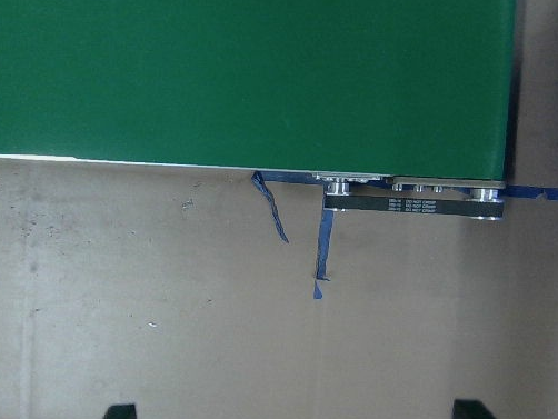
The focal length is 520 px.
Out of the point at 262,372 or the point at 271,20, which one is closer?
the point at 271,20

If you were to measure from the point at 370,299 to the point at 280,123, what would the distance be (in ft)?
0.57

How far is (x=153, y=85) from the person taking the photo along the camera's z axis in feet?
1.17

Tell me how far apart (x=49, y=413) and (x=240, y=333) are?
0.18 m

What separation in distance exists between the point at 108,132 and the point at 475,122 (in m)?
0.26

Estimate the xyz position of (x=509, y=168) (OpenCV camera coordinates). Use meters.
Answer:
(0.190, -0.034, 0.437)

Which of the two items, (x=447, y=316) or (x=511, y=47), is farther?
(x=447, y=316)

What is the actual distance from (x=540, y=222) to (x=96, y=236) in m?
0.37

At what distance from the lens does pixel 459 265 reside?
44.0cm

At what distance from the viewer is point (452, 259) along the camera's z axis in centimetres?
44.0

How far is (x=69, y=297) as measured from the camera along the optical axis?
0.43 metres

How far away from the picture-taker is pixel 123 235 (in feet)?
1.40

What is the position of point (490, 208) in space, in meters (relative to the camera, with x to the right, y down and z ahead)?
(0.147, -0.001, 0.368)

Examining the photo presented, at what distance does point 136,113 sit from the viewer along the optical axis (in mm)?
357

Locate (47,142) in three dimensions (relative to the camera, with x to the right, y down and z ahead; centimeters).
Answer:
(-16.1, -4.7, 35.4)

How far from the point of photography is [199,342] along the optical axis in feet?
1.42

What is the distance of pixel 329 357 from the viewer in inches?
17.28

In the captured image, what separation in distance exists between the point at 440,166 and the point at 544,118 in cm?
13.4

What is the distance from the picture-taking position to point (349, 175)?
36.3 cm

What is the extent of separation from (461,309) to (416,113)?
7.07 inches

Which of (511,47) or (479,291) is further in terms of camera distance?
(479,291)
